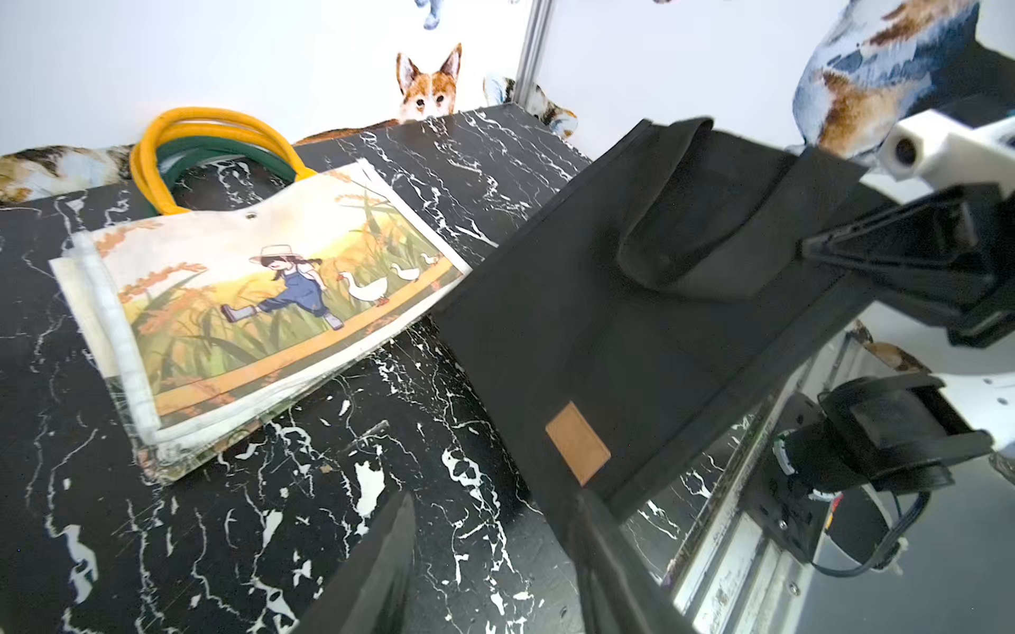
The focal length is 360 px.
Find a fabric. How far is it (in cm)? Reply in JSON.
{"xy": [572, 320], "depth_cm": 30.2}
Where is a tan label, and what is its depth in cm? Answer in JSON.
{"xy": [579, 445], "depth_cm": 26.7}
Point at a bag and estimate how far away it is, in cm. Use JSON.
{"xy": [227, 307], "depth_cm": 35.2}
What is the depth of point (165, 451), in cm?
25.7
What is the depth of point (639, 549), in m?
0.32
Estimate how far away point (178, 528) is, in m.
0.26
